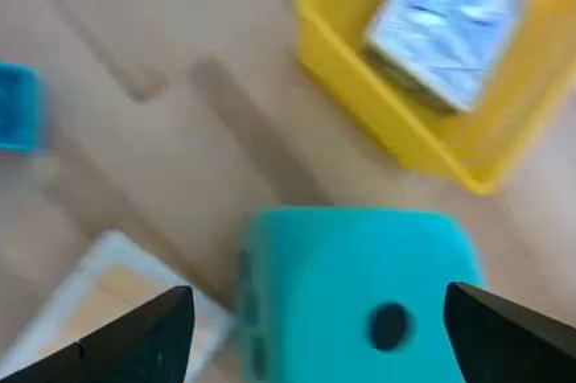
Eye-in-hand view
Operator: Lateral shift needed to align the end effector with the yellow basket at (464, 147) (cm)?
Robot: 7.6 centimetres right
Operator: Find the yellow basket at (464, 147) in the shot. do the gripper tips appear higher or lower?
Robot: lower
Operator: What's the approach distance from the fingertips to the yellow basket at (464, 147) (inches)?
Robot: roughly 4.8 inches
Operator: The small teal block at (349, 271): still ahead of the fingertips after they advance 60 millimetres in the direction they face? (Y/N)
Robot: N
